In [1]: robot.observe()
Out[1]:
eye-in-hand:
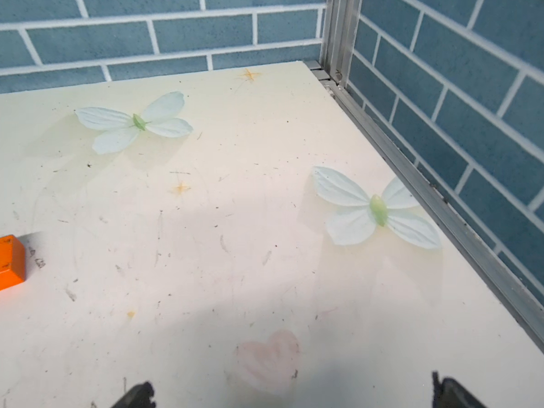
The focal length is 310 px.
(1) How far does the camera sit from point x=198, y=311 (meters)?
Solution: 0.184
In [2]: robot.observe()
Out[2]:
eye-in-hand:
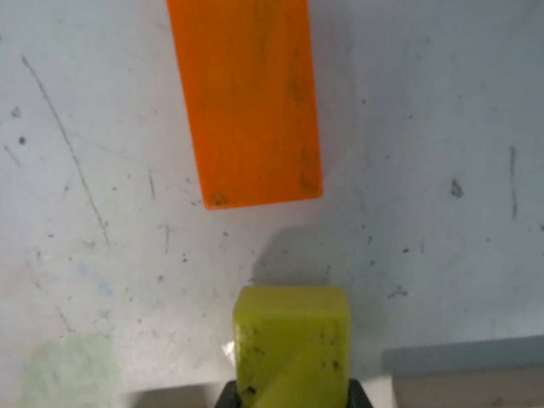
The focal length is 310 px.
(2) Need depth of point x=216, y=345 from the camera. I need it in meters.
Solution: 0.098
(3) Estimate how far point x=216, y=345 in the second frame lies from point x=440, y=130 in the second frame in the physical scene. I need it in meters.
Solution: 0.087
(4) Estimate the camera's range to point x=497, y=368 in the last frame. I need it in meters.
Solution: 0.092
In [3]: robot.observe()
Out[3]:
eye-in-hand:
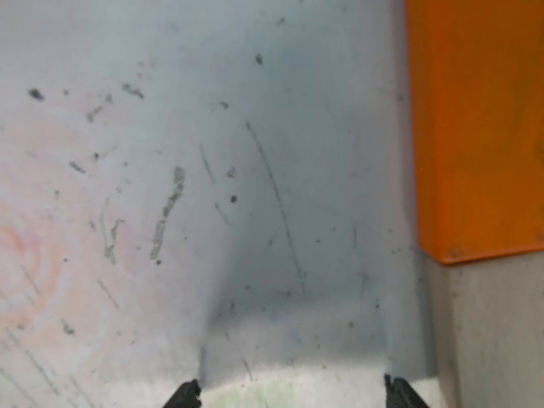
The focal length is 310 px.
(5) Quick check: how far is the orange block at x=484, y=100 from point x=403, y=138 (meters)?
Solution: 0.020
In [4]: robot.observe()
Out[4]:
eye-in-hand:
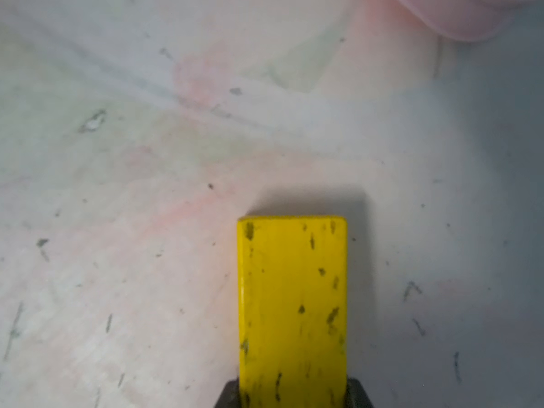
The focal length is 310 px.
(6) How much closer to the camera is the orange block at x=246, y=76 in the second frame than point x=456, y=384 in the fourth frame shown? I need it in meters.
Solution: 0.033
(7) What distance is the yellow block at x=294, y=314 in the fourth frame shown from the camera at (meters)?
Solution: 0.080
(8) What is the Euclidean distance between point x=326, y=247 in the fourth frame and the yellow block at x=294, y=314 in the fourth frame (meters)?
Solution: 0.019
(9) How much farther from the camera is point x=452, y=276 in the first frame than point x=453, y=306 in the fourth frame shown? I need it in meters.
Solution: 0.106
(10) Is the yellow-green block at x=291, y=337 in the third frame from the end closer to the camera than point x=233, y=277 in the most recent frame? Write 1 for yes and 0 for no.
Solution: 1
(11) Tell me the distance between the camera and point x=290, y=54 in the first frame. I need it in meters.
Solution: 0.442
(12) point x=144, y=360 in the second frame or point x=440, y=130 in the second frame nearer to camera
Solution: point x=440, y=130 in the second frame
